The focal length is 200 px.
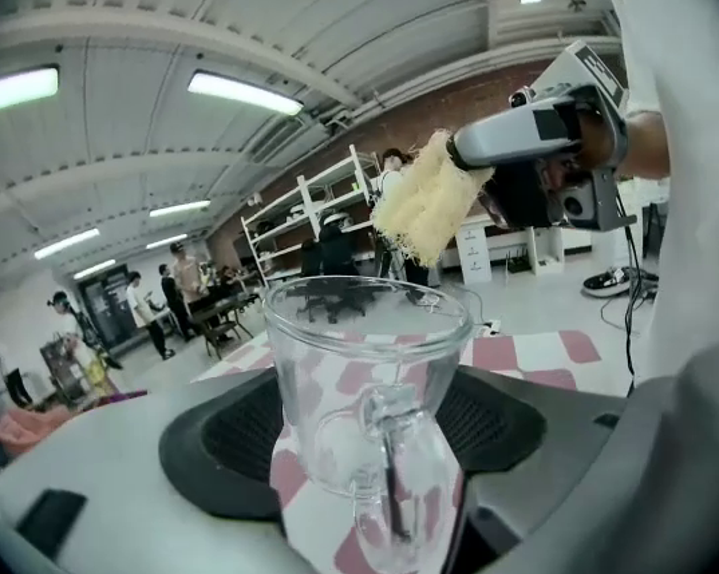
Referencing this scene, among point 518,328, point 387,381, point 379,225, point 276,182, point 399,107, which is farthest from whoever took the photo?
point 276,182

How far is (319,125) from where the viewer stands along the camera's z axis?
91.33 inches

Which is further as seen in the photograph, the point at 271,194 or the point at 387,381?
the point at 271,194

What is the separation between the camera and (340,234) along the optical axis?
2.56 metres

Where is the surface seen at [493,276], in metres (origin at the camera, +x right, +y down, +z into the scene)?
(1.632, -0.109, 2.196)

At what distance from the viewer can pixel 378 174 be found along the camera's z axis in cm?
270.8

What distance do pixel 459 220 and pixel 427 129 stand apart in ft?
9.91

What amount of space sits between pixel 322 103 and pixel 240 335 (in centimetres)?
376.7

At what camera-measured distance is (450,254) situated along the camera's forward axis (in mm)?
2723

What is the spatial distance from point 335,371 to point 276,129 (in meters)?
3.37

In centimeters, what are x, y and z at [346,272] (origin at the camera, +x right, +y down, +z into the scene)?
(-16.3, -17.8, 244.0)

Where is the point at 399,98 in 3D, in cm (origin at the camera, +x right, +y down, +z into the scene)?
(51.3, -241.6, 194.3)

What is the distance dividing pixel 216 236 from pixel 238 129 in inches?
153.38

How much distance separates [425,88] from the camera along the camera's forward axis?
70.04 inches

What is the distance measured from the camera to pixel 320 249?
2780 mm

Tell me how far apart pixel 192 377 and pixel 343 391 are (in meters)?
3.07

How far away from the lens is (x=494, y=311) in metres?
1.61

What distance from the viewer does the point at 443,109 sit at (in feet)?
6.37

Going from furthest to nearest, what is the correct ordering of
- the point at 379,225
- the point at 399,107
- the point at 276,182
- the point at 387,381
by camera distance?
the point at 276,182, the point at 399,107, the point at 379,225, the point at 387,381

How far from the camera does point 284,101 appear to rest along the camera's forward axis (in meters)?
1.49

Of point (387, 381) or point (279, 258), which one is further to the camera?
point (279, 258)

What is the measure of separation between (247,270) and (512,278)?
221.57 inches

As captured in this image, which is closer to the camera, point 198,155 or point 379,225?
point 379,225
